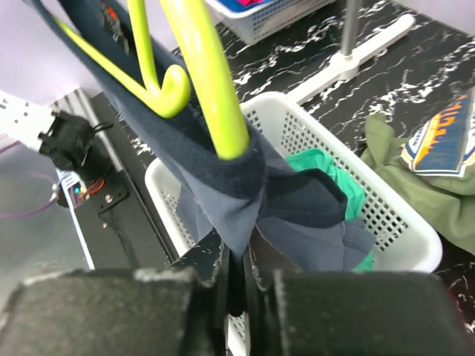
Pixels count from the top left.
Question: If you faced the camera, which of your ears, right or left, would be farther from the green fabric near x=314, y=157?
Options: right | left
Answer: right

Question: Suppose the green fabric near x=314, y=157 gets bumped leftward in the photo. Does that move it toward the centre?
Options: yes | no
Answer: yes

